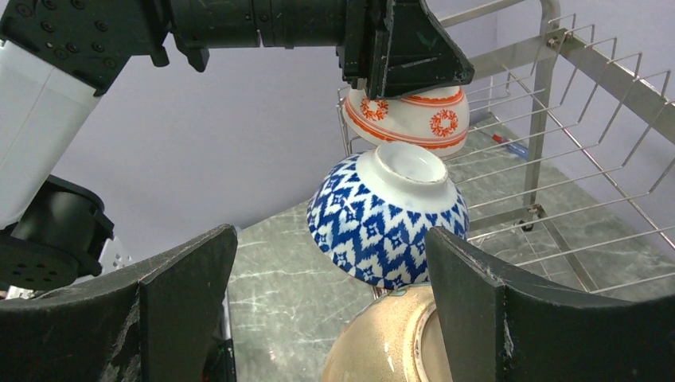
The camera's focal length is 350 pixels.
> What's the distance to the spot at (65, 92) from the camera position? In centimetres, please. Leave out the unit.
21.9
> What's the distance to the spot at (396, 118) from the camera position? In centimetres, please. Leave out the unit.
26.4
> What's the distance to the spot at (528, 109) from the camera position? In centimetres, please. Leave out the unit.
70.3
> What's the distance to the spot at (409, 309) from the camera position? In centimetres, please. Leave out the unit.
15.6
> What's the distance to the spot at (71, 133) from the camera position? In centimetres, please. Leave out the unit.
24.2
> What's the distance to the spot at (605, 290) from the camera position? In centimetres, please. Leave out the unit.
51.3
